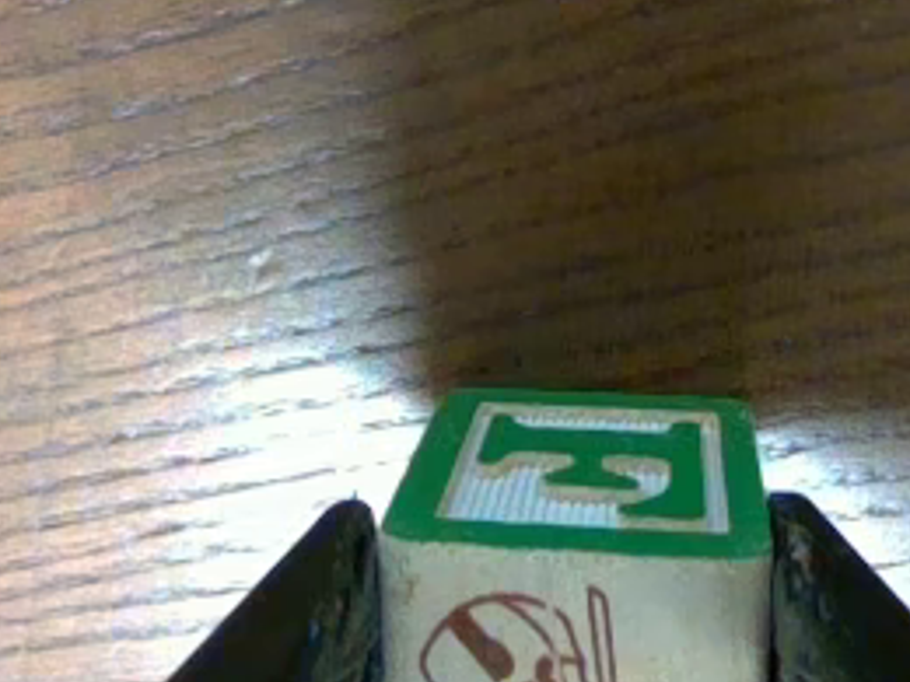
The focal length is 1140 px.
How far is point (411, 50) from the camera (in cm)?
10.8
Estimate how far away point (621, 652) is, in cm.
8.2
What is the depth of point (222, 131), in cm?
11.1
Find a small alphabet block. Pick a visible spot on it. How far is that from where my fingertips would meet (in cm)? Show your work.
Where the fingertips would meet: pixel (547, 597), depth: about 9.5 cm
Small alphabet block: pixel (579, 515), depth: about 8.7 cm
Ahead = object depth - fingertip depth = 8.7 - 9.5 = -0.8 cm
Right of the fingertips: about 0.2 cm
Down from the fingertips: about -0.9 cm
Straight-line distance = sqrt(ahead^2 + right^2 + down^2) = sqrt((-0.8)^2 + 0.2^2 + (-0.9)^2) = 1.2 cm
